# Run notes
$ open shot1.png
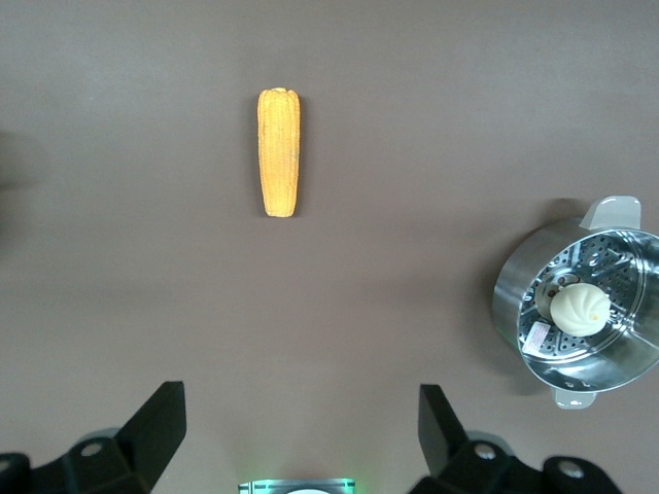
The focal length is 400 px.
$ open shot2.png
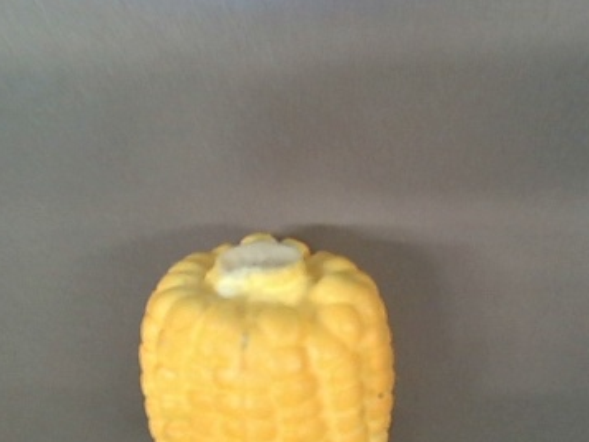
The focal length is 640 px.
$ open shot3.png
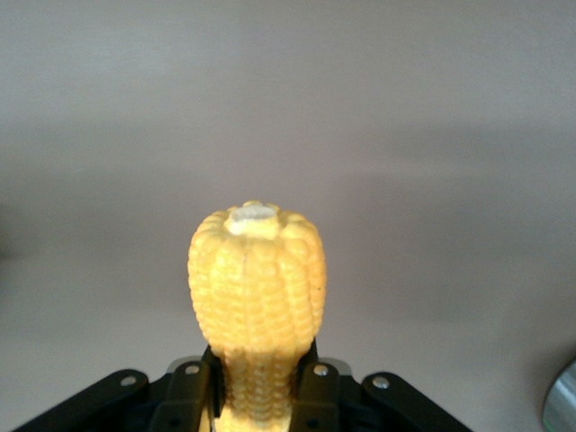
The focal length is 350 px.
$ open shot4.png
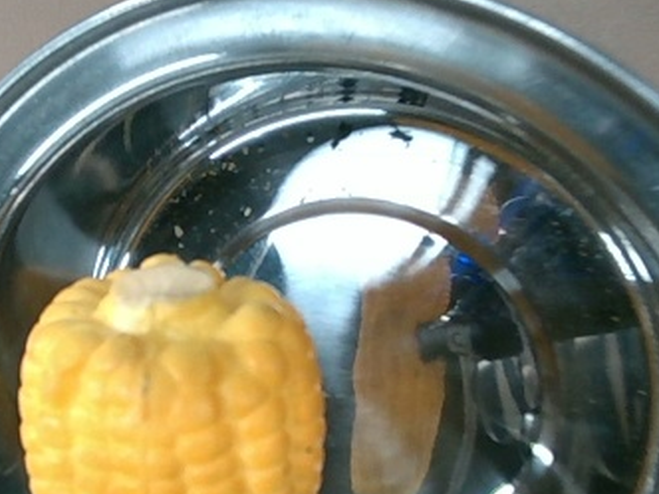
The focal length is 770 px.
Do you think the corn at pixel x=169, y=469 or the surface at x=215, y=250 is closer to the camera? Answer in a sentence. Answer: Between the corn at pixel x=169, y=469 and the surface at x=215, y=250, the one that comes first in depth is the corn at pixel x=169, y=469.
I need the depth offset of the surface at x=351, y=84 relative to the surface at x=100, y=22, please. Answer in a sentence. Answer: The offset in depth of the surface at x=351, y=84 relative to the surface at x=100, y=22 is 3.2 cm.
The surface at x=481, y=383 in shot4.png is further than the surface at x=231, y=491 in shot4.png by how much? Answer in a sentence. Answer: The depth of the surface at x=481, y=383 in shot4.png exceeds that of the surface at x=231, y=491 in shot4.png by 13.8 cm.
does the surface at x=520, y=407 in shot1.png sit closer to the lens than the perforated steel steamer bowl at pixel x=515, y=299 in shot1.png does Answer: No.
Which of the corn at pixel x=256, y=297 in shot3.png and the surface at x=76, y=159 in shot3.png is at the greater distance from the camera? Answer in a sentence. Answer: From the camera's viewpoint, the farther of the corn at pixel x=256, y=297 in shot3.png and the surface at x=76, y=159 in shot3.png is the surface at x=76, y=159 in shot3.png.
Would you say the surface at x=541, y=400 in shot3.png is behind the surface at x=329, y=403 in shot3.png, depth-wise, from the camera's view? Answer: Yes.
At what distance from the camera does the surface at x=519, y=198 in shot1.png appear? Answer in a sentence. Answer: Relative to the camera, the surface at x=519, y=198 in shot1.png sits at a depth of 55.3 cm.
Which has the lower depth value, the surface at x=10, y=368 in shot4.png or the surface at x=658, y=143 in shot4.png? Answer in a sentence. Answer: Looking at the surface at x=10, y=368 in shot4.png and the surface at x=658, y=143 in shot4.png, what sits nearer the lens is the surface at x=658, y=143 in shot4.png.
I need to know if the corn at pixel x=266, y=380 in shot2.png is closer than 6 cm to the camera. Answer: No.
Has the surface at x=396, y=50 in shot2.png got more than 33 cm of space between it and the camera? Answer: No.
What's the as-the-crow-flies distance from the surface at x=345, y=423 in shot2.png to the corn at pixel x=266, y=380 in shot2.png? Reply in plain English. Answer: Straight-line distance, the surface at x=345, y=423 in shot2.png to the corn at pixel x=266, y=380 in shot2.png: 1.7 cm.
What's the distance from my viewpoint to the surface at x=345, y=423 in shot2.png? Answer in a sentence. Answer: The z-distance from the camera to the surface at x=345, y=423 in shot2.png is 10.9 cm.
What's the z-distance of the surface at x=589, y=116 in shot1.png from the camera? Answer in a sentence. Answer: Measured from the camera, the surface at x=589, y=116 in shot1.png is 52.7 cm away.
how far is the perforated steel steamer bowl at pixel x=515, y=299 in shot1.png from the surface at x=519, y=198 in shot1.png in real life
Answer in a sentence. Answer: A straight line from the surface at x=519, y=198 in shot1.png to the perforated steel steamer bowl at pixel x=515, y=299 in shot1.png would be 14.1 cm long.
